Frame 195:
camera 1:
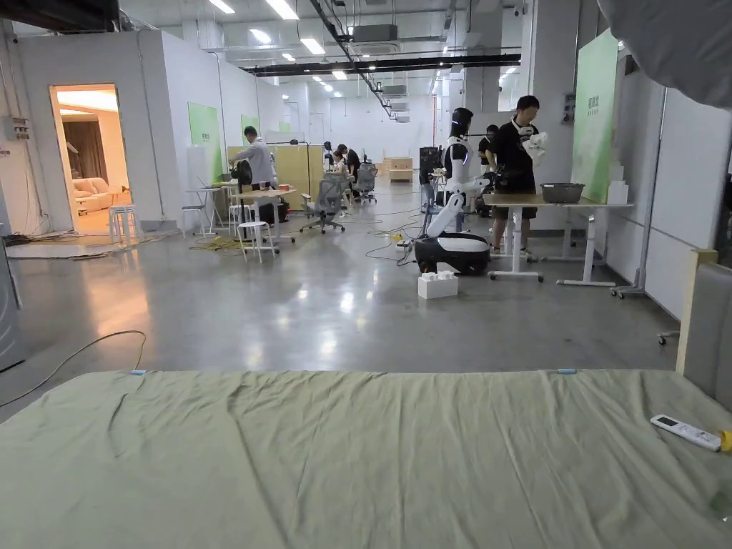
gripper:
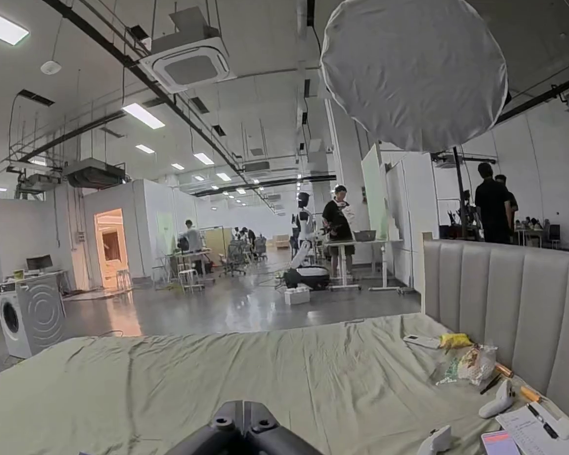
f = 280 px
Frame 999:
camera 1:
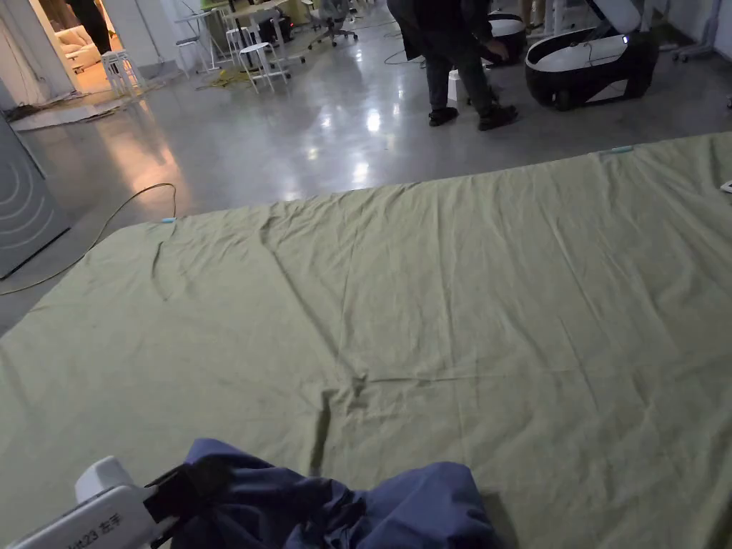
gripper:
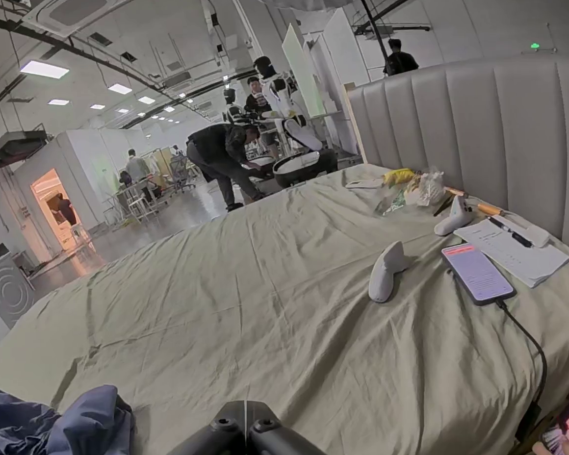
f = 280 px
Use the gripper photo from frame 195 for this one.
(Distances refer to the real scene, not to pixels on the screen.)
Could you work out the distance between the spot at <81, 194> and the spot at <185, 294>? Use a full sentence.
A string stretched from the spot at <81, 194> to the spot at <185, 294> would measure 5.12 m.
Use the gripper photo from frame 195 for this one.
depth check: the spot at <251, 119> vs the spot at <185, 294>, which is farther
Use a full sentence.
Depth comparison of the spot at <251, 119> and the spot at <185, 294>: the farther is the spot at <251, 119>.
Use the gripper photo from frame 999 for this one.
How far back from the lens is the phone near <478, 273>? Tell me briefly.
The phone near <478, 273> is at a depth of 0.40 m.
